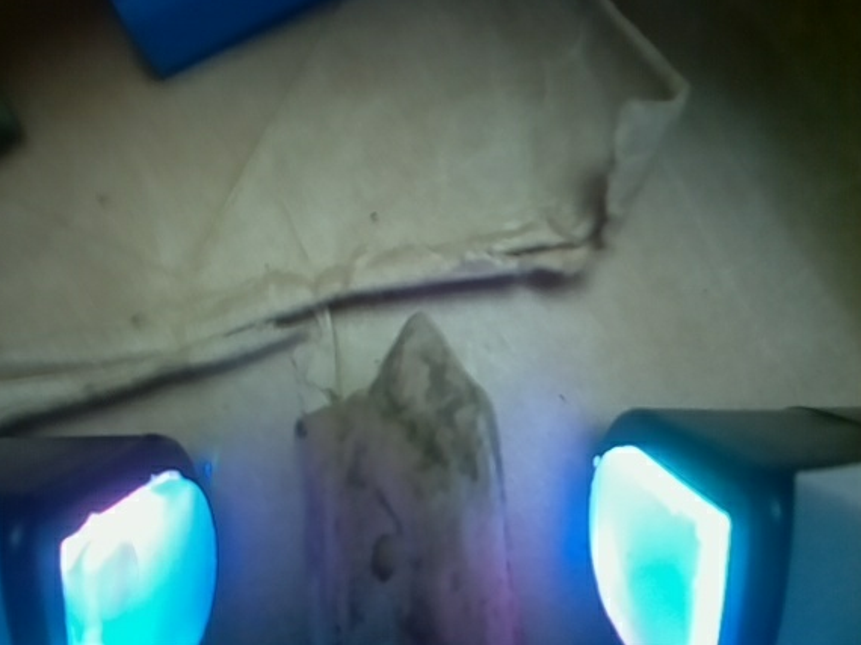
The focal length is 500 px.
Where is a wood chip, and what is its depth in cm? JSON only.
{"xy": [407, 482], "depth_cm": 5.6}
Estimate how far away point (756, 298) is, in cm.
6.2
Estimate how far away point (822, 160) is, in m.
0.065
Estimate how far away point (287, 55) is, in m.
0.076
